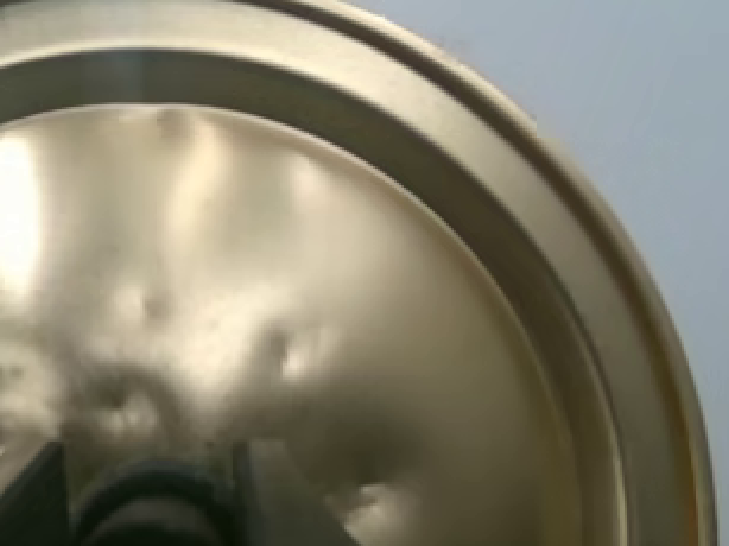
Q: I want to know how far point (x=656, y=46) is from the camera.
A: Approximately 40.5 centimetres.
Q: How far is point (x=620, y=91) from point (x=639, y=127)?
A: They're about 1.8 centimetres apart.
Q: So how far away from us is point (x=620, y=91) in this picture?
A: The depth is 40.6 centimetres.
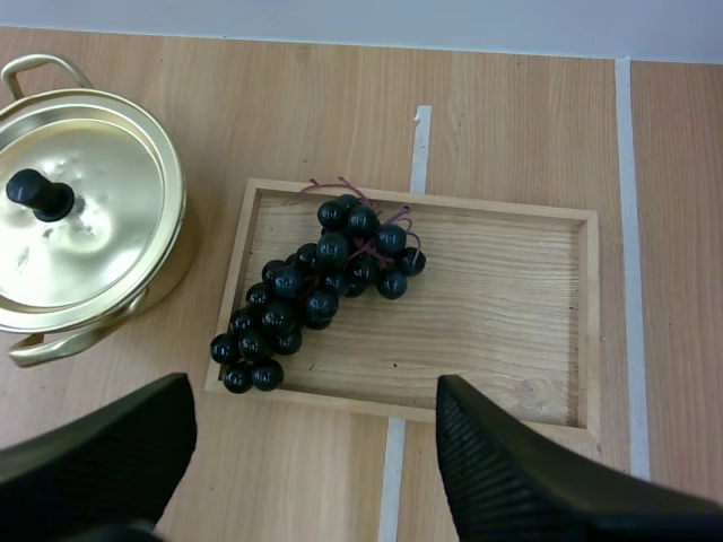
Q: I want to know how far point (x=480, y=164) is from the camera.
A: Approximately 35.4 centimetres.
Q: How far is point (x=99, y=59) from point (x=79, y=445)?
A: They're about 44.9 centimetres apart.
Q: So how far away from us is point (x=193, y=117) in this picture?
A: The depth is 38.1 centimetres.
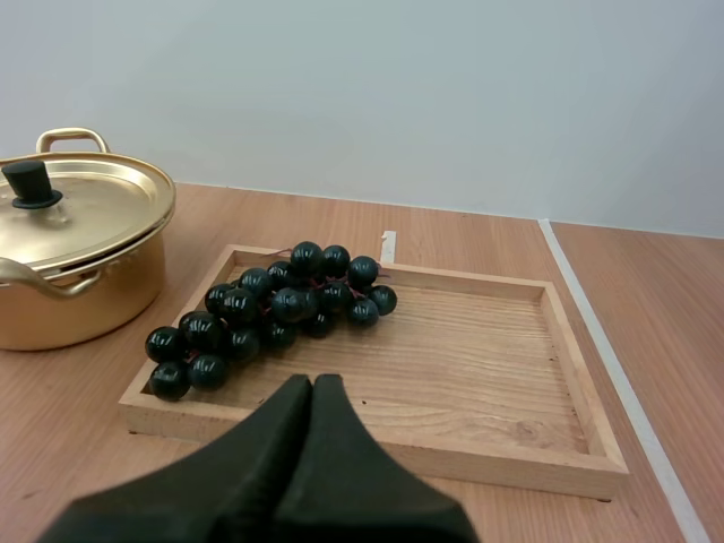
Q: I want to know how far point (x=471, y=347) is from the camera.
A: Approximately 30.1 centimetres.
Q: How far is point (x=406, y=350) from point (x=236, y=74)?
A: They're about 31.4 centimetres apart.
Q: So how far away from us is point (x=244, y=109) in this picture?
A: The depth is 43.9 centimetres.
